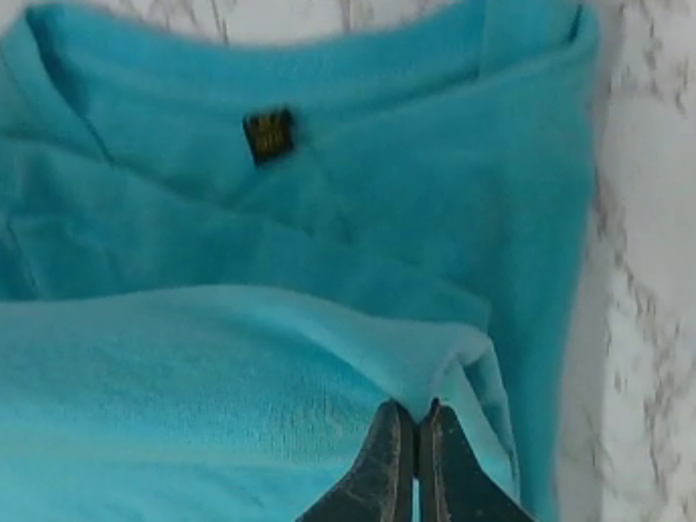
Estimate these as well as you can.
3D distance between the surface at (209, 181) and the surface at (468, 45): 10 cm
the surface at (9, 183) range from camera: 30 cm
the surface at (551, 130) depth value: 22 cm
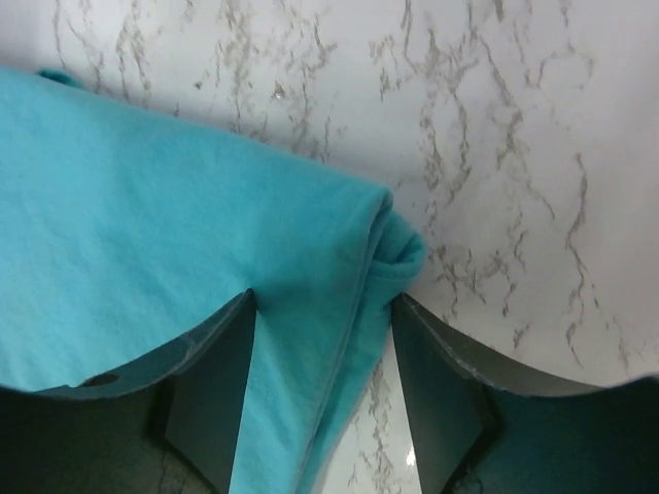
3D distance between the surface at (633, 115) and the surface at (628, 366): 8 cm
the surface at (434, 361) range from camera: 9 cm
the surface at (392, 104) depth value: 14 cm
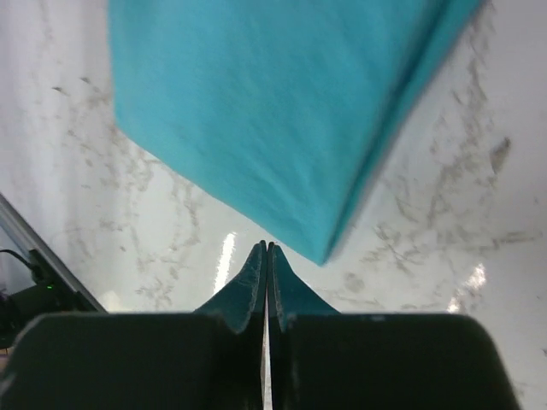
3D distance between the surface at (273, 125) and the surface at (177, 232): 17 cm
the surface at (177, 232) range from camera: 31 cm
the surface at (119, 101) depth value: 26 cm
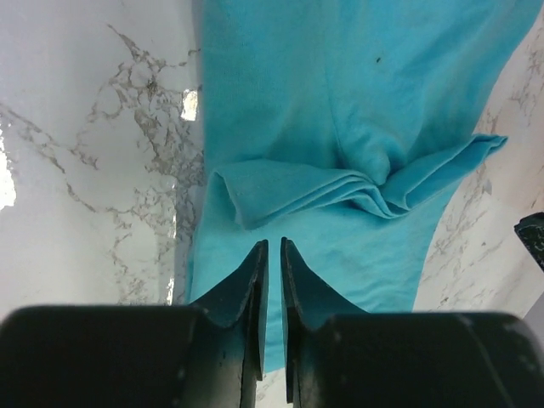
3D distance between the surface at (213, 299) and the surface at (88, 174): 9 cm
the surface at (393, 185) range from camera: 19 cm
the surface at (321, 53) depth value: 15 cm
